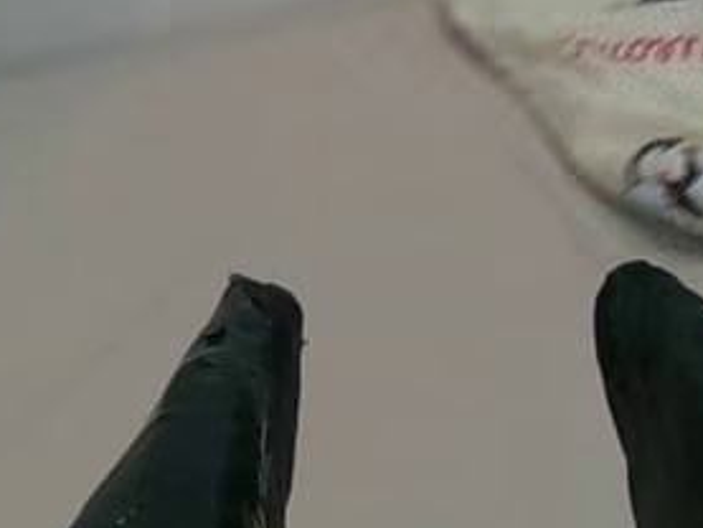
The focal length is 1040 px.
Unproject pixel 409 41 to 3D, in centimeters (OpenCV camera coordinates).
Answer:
(5.3, -20.1, 93.5)

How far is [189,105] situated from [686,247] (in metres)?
0.43

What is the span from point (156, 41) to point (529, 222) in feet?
1.46

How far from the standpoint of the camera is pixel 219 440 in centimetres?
7.6

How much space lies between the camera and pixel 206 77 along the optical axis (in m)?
0.92

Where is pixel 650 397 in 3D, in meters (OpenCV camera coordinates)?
(0.026, 0.012, 0.092)

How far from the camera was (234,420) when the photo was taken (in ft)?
0.26

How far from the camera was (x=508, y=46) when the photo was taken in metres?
0.85

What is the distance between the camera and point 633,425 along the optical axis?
3.80 inches

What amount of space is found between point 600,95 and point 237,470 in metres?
0.71

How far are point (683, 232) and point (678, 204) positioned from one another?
0.151 feet

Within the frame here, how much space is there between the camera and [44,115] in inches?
35.53

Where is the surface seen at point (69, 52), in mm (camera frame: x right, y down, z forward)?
(-268, -201, 976)

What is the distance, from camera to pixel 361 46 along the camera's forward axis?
0.94 meters

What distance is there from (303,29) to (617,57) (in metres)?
0.32

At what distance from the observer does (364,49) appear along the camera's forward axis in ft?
3.06

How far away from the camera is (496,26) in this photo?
86.1cm
